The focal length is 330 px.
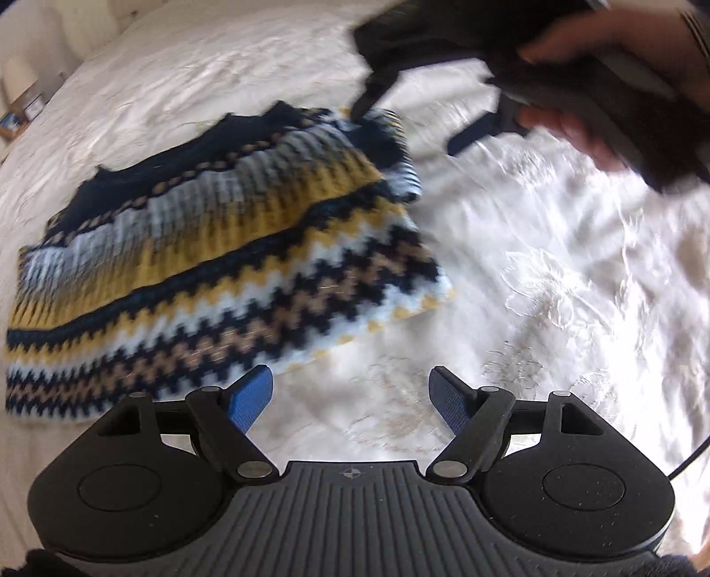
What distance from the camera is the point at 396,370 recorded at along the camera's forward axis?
18.1cm

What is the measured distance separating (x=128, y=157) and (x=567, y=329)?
1.653ft

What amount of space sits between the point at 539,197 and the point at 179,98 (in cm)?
52.0

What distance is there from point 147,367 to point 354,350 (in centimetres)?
14.2

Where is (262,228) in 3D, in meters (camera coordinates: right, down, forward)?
(-0.065, -0.048, 0.231)

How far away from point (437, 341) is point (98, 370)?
245 millimetres

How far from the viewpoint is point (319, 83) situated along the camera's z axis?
35.0 centimetres

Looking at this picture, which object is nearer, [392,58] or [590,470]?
[590,470]

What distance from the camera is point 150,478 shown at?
51 millimetres

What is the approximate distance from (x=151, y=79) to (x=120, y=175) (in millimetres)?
404

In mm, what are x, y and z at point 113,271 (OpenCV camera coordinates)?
(-206, -21, 230)

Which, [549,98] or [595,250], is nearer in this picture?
[549,98]

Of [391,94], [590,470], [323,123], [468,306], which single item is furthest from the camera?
[391,94]

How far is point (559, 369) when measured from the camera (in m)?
0.167

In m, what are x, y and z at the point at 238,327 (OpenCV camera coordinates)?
(-0.072, 0.020, 0.200)

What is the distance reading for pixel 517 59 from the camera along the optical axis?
4.28 inches

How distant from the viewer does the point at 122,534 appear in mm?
35

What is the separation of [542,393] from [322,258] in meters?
0.159

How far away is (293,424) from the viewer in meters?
0.169

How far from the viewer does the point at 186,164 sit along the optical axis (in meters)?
0.274

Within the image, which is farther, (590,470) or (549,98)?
(549,98)

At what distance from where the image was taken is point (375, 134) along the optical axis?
273mm

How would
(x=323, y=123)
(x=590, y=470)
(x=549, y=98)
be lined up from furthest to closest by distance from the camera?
1. (x=323, y=123)
2. (x=549, y=98)
3. (x=590, y=470)
